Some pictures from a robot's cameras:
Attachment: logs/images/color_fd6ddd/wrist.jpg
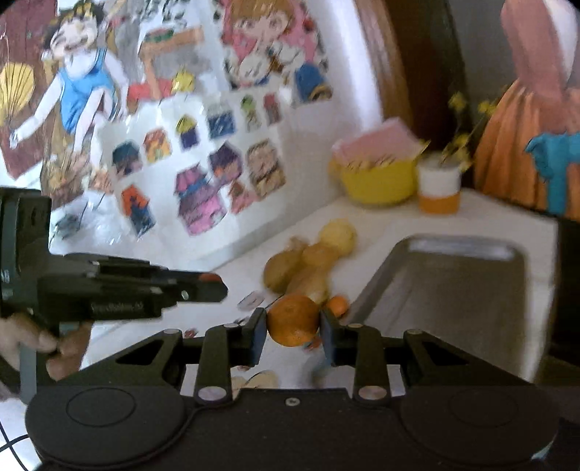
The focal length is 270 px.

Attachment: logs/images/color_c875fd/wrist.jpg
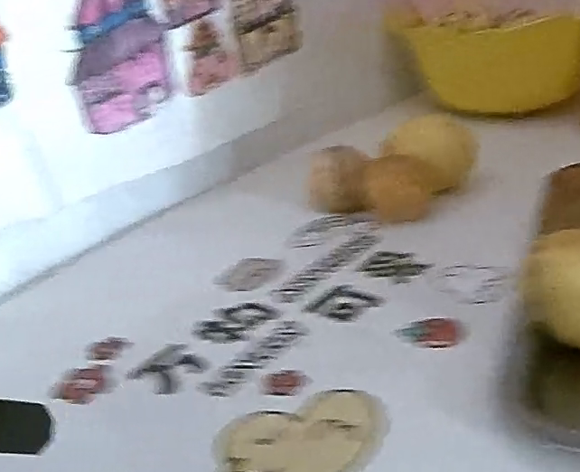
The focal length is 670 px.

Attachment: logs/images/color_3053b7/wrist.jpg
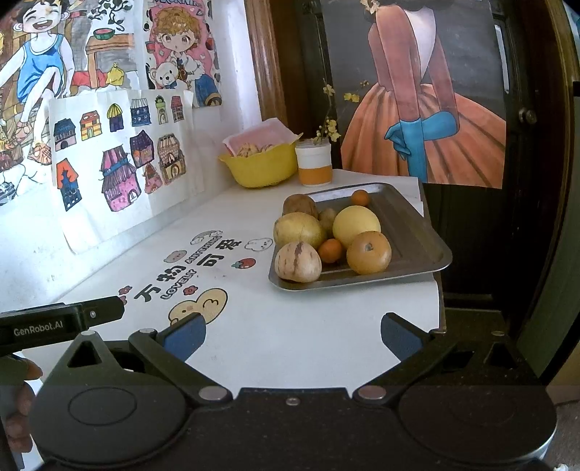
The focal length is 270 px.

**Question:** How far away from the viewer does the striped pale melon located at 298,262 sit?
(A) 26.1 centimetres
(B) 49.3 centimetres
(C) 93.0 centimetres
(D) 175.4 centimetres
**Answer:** A

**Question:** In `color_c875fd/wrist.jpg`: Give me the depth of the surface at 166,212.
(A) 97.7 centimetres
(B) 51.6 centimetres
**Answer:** B

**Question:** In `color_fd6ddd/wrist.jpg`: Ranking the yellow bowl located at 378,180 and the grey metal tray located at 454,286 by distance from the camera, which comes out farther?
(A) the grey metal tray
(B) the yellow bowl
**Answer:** B

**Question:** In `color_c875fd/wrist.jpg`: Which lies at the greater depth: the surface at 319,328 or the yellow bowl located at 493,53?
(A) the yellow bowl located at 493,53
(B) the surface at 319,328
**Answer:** A

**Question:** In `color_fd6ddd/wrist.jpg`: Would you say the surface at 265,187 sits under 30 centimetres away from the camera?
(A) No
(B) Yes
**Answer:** A

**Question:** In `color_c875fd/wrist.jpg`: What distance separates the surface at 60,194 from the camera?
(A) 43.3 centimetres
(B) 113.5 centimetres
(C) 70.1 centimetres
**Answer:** A

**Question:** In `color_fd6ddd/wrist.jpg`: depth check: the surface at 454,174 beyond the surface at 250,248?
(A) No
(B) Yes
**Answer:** A

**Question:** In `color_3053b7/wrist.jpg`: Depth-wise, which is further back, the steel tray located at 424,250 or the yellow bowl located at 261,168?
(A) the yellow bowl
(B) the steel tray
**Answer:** A

